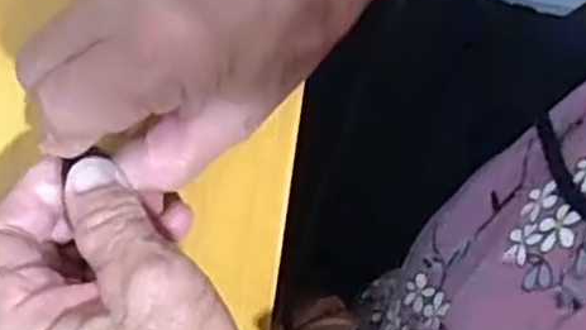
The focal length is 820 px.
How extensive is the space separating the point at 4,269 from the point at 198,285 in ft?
0.206

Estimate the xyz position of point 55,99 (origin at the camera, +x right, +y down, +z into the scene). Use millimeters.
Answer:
(-76, -21, 254)

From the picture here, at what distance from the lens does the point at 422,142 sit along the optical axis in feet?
1.570

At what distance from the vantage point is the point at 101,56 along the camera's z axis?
0.812 ft

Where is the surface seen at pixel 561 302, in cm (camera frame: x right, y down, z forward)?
(7.9, 4.1, 26.4)

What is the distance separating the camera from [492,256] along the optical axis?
0.314 meters

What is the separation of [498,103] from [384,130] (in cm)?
6.1

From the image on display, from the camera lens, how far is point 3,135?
0.325 meters

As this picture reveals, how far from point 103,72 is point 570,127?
0.576 feet

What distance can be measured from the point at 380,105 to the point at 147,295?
254 mm

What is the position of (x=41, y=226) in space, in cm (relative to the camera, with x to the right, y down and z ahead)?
(-8.8, 2.2, 28.1)

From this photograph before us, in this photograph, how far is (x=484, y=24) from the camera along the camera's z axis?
446 mm

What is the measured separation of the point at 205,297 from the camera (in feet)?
0.844

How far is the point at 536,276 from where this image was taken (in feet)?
0.915

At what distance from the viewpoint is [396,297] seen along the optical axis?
38.1 cm

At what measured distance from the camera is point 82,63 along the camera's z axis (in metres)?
0.251
